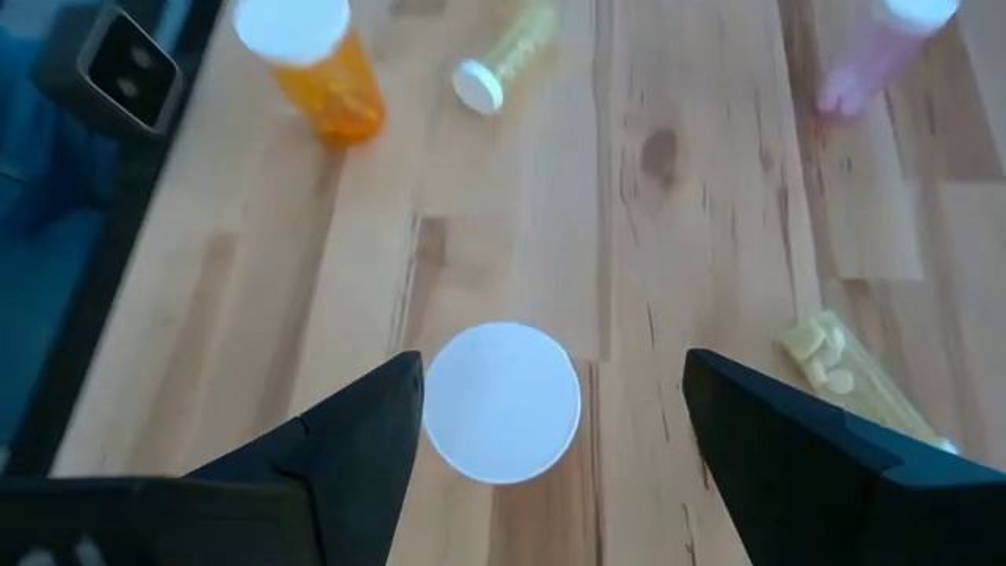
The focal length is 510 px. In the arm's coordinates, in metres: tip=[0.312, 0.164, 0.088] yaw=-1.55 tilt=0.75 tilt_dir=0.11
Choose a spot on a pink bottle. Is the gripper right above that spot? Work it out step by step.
Pink bottle: pixel (874, 54)
Going straight down, the gripper lands at: (562, 427)
Error right in the picture ≈ 0.133 m
Error up in the picture ≈ 0.141 m
Picture right, in the arm's axes = (cos(yaw), sin(yaw)) = (cos(-1.55), sin(-1.55)) = (0.021, -1.000)
Picture up, in the arm's axes = (-sin(yaw), cos(yaw)) = (1.000, 0.021)
Move = error right · picture right + error up · picture up = 0.133 · (0.021, -1.000) + 0.141 · (1.000, 0.021) = (0.144, -0.130) m
Goal = tip + move = (0.312, 0.164) + (0.144, -0.130) = (0.456, 0.034) m
Distance to move = √(0.144² + (-0.130)²) = 0.194 m
Lined up (within 0.02 m)? 0.194 ≥ 0.02, so no
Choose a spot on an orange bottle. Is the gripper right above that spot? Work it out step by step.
Orange bottle: pixel (324, 71)
Going straight down, the gripper lands at: (562, 427)
Error right in the picture ≈ -0.091 m
Error up in the picture ≈ 0.134 m
Picture right, in the arm's axes = (cos(yaw), sin(yaw)) = (cos(-1.55), sin(-1.55)) = (0.021, -1.000)
Picture up, in the arm's axes = (-sin(yaw), cos(yaw)) = (1.000, 0.021)
Move = error right · picture right + error up · picture up = -0.091 · (0.021, -1.000) + 0.134 · (1.000, 0.021) = (0.132, 0.094) m
Goal = tip + move = (0.312, 0.164) + (0.132, 0.094) = (0.444, 0.258) m
Distance to move = √(0.132² + 0.094²) = 0.162 m
Lined up (within 0.02 m)? 0.162 ≥ 0.02, so no
